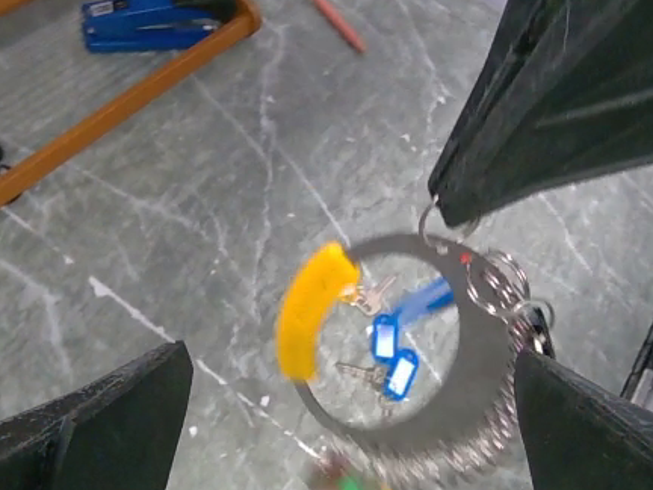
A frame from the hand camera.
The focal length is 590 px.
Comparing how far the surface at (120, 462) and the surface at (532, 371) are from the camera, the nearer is the surface at (120, 462).
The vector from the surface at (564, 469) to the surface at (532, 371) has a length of 2.7 centimetres.
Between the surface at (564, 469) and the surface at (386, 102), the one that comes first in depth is the surface at (564, 469).
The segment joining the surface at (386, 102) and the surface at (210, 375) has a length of 35.8 centimetres.
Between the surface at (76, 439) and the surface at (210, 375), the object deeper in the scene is the surface at (210, 375).
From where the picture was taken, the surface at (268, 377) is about 48.0 centimetres away.
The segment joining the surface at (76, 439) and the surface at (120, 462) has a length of 1.5 centimetres.
